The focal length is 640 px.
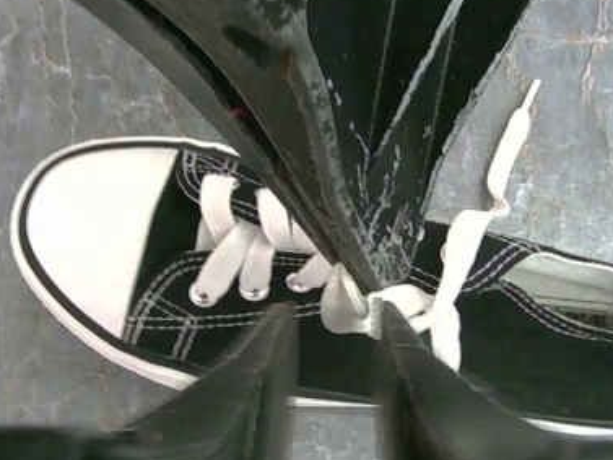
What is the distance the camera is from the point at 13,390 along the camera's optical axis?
0.25 metres

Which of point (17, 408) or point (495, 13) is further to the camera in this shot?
point (17, 408)

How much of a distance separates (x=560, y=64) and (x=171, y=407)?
25.5 centimetres

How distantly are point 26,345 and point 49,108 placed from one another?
0.335 ft

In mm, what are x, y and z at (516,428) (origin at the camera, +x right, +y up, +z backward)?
(27, -25, -79)

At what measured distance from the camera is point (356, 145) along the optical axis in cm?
10.6

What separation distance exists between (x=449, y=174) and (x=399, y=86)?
0.17m

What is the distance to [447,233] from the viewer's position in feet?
0.63

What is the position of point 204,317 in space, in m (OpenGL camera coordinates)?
(-0.035, -0.030, -0.221)

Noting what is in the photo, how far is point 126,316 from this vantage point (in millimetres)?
222

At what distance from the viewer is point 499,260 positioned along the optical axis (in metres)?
0.19

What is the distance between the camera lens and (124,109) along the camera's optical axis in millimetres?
282

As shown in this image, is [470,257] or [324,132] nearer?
[324,132]

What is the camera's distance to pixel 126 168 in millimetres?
229

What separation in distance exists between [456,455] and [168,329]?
0.17m

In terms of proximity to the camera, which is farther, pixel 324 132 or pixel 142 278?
pixel 142 278

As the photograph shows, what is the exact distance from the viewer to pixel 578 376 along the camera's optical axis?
0.698ft
